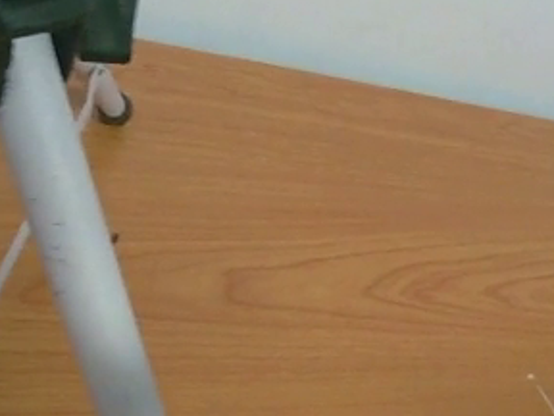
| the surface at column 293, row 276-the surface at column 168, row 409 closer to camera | surface at column 168, row 409 |
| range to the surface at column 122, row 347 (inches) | 5.5 |
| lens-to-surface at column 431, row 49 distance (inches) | 23.6 |
